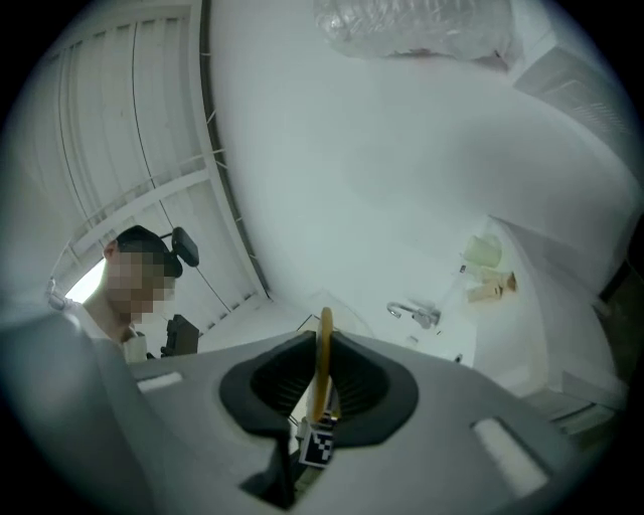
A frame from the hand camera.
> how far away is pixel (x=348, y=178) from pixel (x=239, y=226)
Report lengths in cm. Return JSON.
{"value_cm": 147.6}
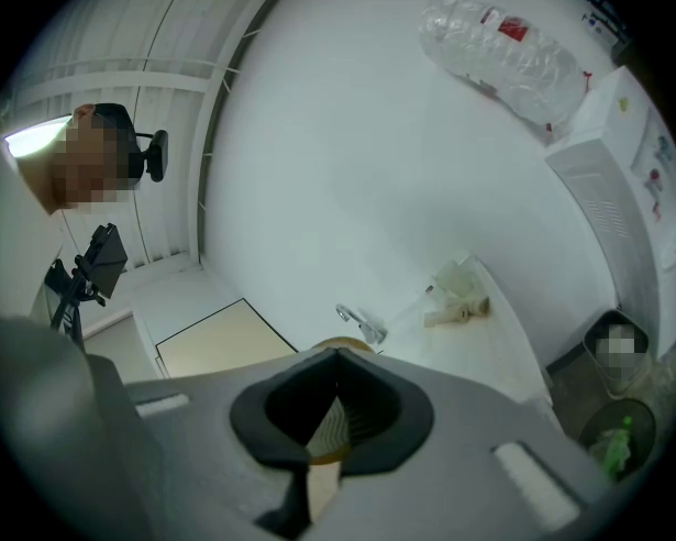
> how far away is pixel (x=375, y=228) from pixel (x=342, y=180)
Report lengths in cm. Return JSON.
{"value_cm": 23.5}
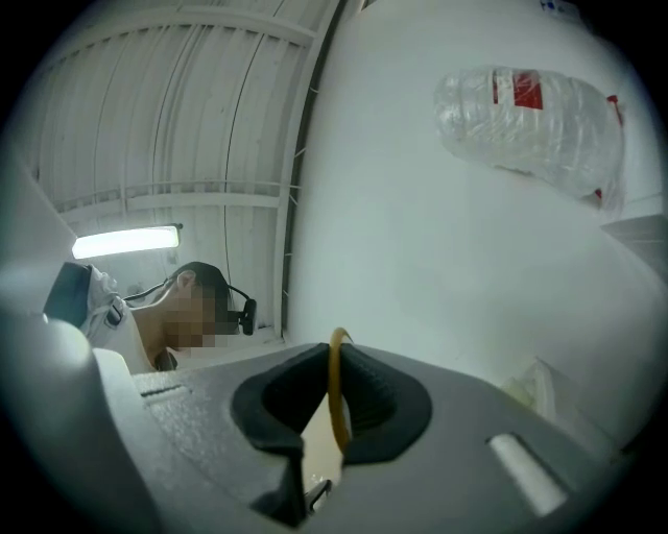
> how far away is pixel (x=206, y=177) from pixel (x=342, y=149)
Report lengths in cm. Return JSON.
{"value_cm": 121.5}
